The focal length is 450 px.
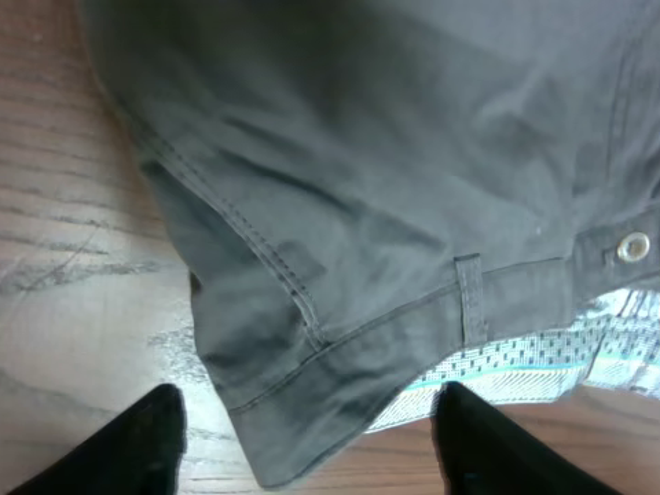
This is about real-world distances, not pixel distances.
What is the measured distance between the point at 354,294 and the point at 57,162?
4.42 inches

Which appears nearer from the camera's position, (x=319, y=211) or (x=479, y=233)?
(x=319, y=211)

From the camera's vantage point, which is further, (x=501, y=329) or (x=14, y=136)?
(x=501, y=329)

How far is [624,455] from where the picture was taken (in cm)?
29.6

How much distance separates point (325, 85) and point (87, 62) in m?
0.08

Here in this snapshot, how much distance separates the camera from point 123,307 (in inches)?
6.27

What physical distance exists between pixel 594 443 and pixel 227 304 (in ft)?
0.84

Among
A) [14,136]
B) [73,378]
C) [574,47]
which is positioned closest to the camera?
[14,136]

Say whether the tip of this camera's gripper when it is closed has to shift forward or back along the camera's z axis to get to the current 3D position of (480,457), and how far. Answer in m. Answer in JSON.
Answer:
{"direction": "back", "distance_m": 0.022}

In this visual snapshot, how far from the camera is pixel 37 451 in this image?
6.49 inches

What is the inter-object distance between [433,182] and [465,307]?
0.191 feet

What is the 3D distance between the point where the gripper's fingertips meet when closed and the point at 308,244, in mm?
76

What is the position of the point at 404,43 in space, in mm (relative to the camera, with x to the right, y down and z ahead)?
(26, -73, 160)

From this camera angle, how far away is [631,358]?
255mm

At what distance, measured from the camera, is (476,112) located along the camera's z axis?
17.7 centimetres

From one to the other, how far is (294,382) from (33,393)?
96 mm

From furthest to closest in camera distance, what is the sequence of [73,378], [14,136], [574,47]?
[574,47]
[73,378]
[14,136]

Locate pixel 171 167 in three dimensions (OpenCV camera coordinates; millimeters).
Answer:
(-52, -26, 145)

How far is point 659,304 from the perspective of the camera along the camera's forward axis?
24.8cm

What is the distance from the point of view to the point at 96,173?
143 millimetres

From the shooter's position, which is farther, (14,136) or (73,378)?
(73,378)

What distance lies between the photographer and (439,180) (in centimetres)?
17.9

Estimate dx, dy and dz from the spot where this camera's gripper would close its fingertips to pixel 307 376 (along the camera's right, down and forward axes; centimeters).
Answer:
(-0.4, 1.5, 7.4)

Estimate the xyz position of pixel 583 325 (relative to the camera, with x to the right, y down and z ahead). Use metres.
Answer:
(0.129, 0.039, 0.231)

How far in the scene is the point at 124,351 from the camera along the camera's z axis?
0.16 meters

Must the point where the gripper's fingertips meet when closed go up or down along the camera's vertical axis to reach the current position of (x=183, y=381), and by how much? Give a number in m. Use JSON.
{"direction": "down", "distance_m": 0.020}

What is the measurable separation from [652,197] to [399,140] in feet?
0.47
